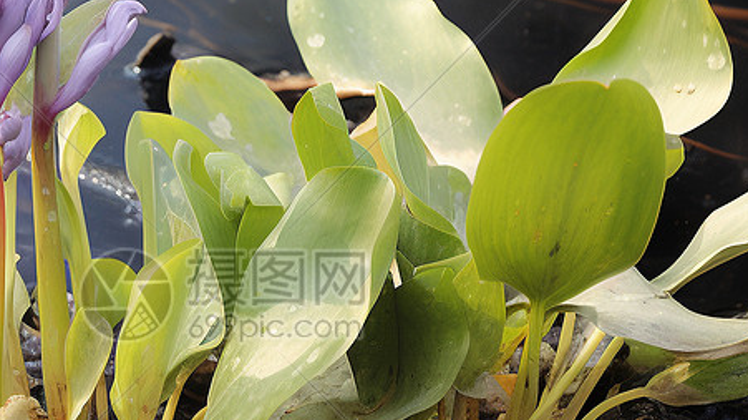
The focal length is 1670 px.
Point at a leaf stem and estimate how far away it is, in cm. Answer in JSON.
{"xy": [50, 231], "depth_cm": 57.3}
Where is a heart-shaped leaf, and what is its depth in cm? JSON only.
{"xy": [395, 55], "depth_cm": 68.0}
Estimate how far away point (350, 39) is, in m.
0.678
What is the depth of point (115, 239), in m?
0.824
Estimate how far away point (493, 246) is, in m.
0.544
